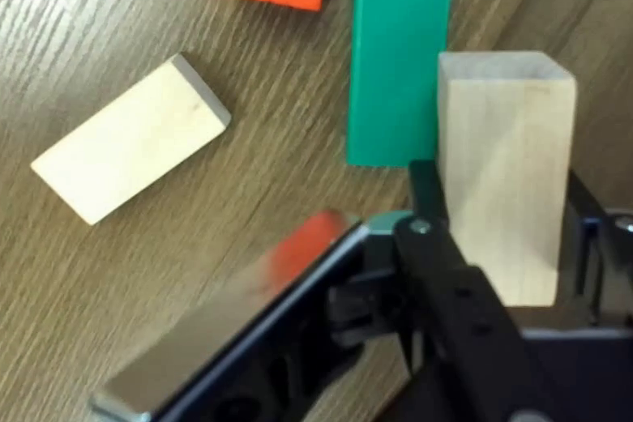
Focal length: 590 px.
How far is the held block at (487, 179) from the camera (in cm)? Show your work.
Physical span ≈ 3.2 cm
Opposite edges: (441, 179), (566, 179)
Apparent span = 566 - 441 = 125 px
Depth = focal length × physical span / apparent span = 590 × 3.2 / 125 = 15.1 cm
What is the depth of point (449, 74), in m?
0.151
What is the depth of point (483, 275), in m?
0.103
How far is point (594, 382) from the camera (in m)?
0.085
